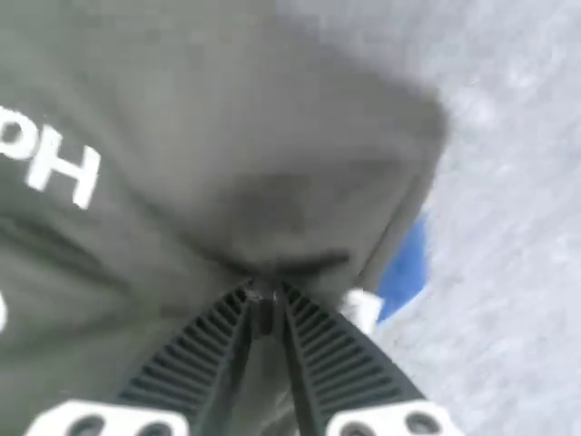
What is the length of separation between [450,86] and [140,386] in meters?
0.212

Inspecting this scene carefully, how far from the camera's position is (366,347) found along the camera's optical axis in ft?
0.318

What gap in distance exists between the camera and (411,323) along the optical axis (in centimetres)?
24.0

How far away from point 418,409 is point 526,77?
8.96 inches

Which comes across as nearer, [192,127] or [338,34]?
[192,127]

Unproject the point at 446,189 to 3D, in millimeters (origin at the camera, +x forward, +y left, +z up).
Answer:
(234, -84, 17)

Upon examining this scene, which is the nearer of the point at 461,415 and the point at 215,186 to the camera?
the point at 215,186

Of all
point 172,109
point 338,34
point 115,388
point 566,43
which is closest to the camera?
point 115,388

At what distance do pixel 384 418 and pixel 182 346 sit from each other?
49mm

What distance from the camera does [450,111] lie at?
0.228m

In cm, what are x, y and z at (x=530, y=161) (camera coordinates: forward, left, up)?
(24.6, -13.8, 3.4)

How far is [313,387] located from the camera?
0.282 ft

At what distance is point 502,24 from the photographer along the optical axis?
22.9 centimetres

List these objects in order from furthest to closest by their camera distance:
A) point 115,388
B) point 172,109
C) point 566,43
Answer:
point 566,43 → point 172,109 → point 115,388

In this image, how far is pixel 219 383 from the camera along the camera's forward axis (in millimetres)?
88

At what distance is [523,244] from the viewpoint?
25.3 centimetres

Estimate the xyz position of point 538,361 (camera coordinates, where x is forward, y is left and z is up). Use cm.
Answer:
(26.7, -15.5, -9.3)

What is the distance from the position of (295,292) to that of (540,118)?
0.675ft

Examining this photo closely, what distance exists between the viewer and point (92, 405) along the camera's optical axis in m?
0.073

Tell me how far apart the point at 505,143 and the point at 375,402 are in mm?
206

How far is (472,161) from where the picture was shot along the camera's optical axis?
23.6cm

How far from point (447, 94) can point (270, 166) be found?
11.9 cm
